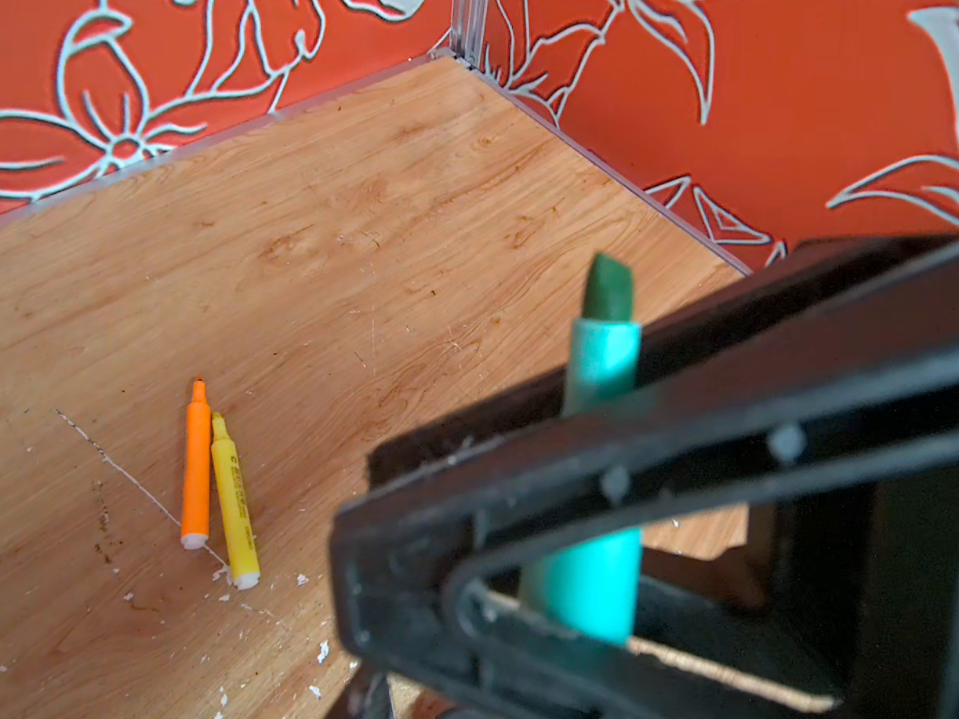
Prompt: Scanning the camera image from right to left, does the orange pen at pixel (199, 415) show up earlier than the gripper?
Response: no

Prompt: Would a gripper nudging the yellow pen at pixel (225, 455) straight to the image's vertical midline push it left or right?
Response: right

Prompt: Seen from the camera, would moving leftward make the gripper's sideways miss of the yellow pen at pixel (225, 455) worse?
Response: no

